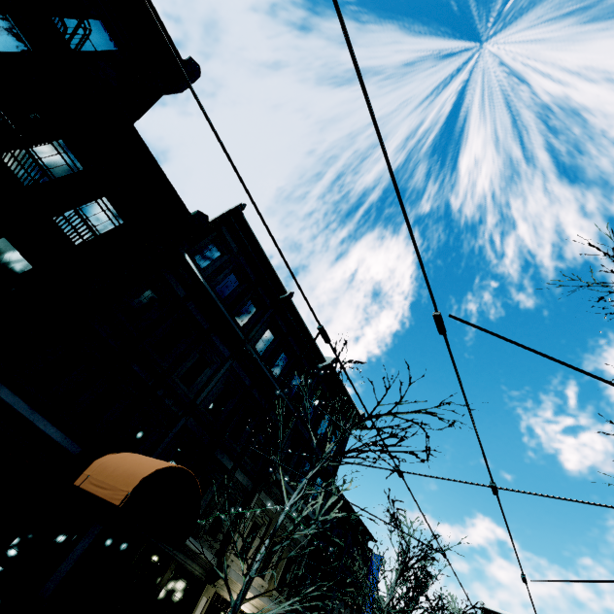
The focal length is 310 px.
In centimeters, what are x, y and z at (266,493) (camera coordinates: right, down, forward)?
(-181, 830, 1384)

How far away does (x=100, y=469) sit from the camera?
7.36 m

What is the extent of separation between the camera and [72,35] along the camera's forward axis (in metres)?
2.69

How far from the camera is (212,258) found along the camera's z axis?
1377 cm

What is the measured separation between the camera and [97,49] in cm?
1055

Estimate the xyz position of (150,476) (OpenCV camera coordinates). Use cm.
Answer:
(-332, 359, 657)

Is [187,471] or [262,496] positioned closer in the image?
[187,471]

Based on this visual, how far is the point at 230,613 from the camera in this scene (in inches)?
318

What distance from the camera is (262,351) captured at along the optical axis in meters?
15.5

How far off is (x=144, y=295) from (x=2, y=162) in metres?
4.96

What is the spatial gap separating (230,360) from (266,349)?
2.50m

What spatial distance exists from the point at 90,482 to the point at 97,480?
213 millimetres

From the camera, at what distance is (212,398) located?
12738mm

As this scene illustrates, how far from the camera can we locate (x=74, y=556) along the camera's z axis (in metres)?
8.43

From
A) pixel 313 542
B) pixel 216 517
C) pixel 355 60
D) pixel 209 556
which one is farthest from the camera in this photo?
pixel 313 542

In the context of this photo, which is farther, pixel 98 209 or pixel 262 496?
pixel 262 496

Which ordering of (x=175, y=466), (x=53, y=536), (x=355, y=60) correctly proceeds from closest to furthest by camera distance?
(x=355, y=60) → (x=175, y=466) → (x=53, y=536)

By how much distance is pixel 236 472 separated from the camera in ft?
43.0

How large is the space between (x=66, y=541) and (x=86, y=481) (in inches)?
113

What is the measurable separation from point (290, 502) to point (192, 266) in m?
9.20

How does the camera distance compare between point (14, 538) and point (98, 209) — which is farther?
point (98, 209)

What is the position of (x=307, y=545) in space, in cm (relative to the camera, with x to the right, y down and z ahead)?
(1, 1190, 1548)

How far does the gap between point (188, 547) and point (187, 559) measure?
0.47 meters
